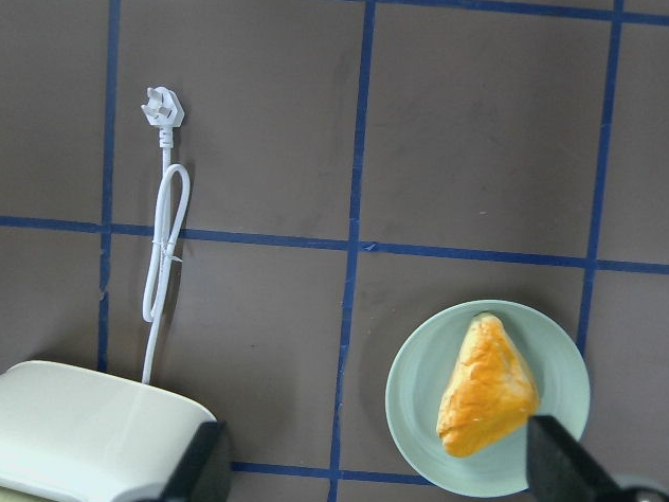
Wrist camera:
> Estimate, in the real 3D scene, the distance from the point at (141, 153) to the point at (507, 417).
17.0 inches
> Estimate, in the real 3D scene, the distance from the point at (74, 53) to the point at (275, 357).
14.0 inches
> Estimate, in the real 3D scene, the distance from the point at (546, 315) to the point at (329, 72).
12.7 inches
